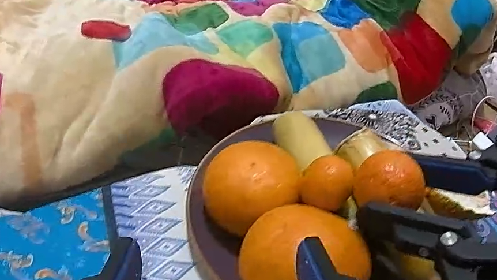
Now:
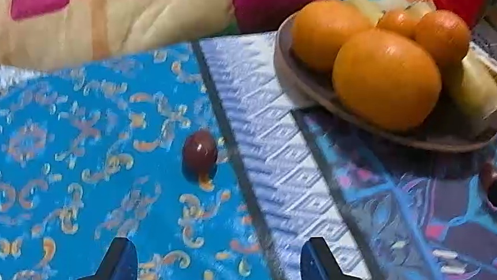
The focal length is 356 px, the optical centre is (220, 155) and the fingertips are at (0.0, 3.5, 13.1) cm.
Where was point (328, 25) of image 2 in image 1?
[244, 179]
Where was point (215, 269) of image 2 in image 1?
out of view
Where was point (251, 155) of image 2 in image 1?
out of view
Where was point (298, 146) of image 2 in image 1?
out of view
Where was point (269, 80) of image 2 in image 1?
[179, 247]
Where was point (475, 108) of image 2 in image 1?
[419, 279]
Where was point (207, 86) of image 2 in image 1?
[113, 256]
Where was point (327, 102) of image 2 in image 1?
out of view
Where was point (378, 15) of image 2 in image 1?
[313, 143]
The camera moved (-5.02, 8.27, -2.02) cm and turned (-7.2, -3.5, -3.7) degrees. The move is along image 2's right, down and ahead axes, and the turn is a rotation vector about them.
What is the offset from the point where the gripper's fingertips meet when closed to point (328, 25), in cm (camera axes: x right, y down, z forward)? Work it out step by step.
Match in image 1: (244, 179)
Lens distortion: too large to triangulate
Depth by eye ≈ 22.0 cm
Right of the camera ≈ 7.3 cm
Down from the camera ≈ -8.8 cm
Offset = (right, down, depth) - fingertips = (7.3, -8.8, 22.0) - (0.0, 3.5, 13.1) = (7.3, -12.3, 8.9) cm
Between the fingers? no
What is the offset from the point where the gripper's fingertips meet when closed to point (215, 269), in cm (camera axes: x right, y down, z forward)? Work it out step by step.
Match in image 1: out of view, so can't triangulate
Depth by eye ≈ 15.6 cm
Right of the camera ≈ -0.2 cm
Down from the camera ≈ 5.2 cm
Offset = (right, down, depth) - fingertips = (-0.2, 5.2, 15.6) - (0.0, 3.5, 13.1) = (-0.2, 1.7, 2.5) cm
Between the fingers? no
